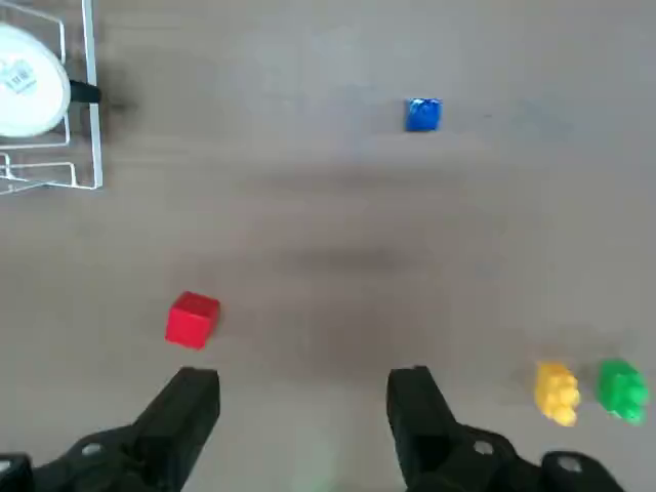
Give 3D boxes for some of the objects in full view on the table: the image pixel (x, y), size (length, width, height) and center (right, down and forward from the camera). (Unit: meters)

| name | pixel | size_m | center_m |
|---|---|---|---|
| blue cube | [422, 115] | [0.034, 0.034, 0.041] | [0.100, -0.142, 0.432] |
| red cube | [193, 318] | [0.054, 0.051, 0.052] | [-0.168, 0.092, 0.507] |

